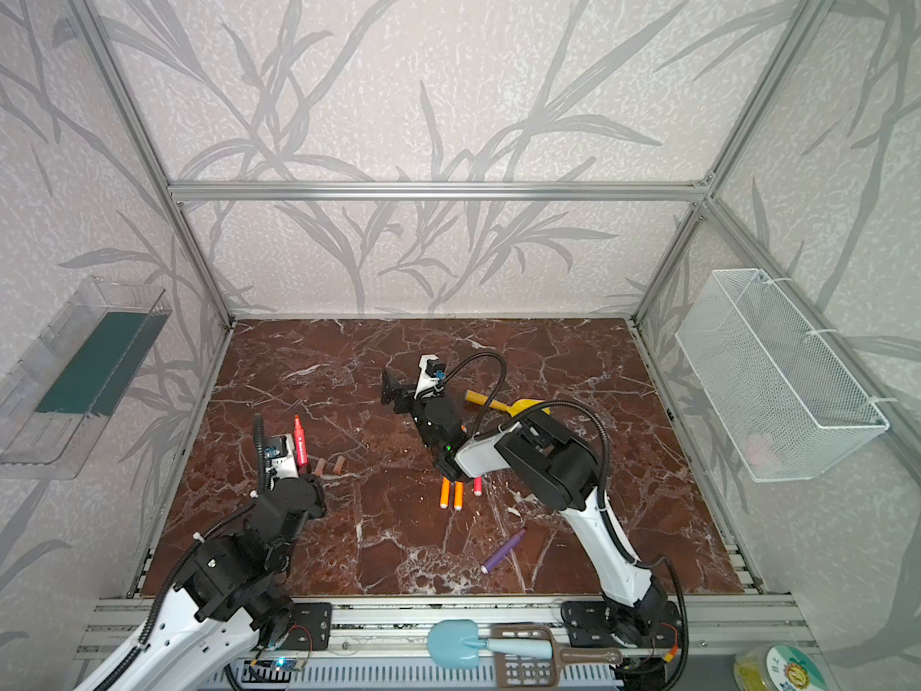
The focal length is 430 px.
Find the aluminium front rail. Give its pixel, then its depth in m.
(352, 624), 0.762 m
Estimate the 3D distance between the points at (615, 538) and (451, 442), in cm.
31.2
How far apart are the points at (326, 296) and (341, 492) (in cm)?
56.0
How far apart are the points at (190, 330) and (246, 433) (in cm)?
32.4
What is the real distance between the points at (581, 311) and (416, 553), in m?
0.840
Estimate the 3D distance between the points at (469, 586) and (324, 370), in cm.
60.4
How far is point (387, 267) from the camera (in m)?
1.158
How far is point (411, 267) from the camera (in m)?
1.154
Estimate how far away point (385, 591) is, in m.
0.794
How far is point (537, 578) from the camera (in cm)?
80.6
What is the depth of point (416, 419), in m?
0.880
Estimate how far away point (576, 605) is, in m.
0.771
